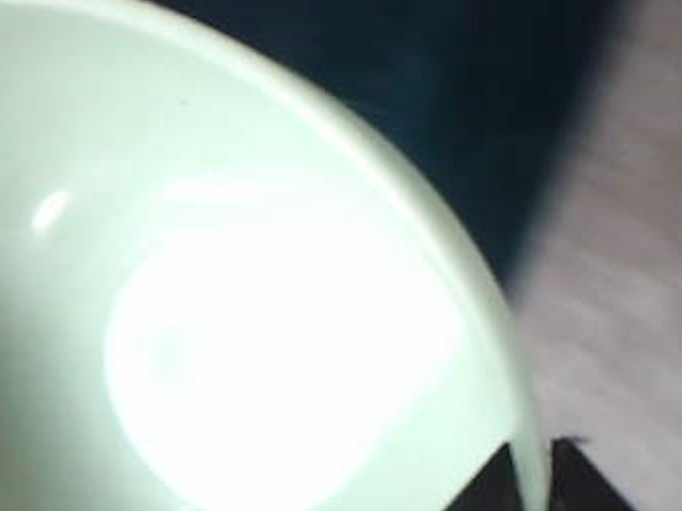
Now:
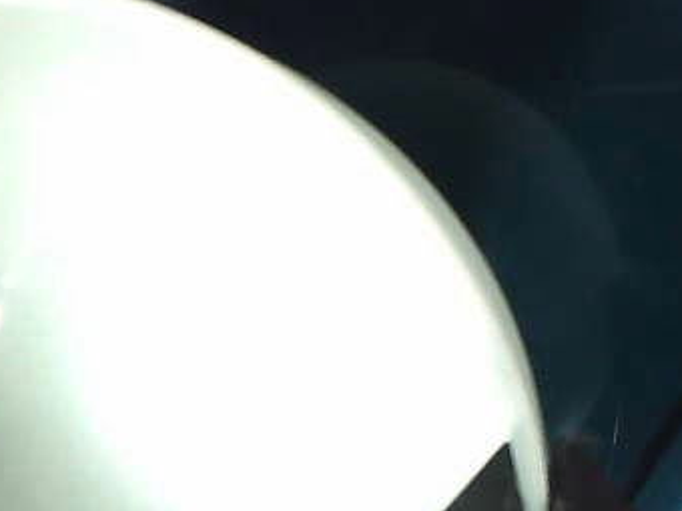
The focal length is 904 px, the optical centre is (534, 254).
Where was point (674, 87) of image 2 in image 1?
out of view
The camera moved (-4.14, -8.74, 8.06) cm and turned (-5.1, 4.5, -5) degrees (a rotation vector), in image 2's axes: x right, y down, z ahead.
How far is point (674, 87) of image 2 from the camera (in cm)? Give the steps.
Same point in image 1: out of view, so can't triangulate
Depth by eye ≈ 16.8 cm
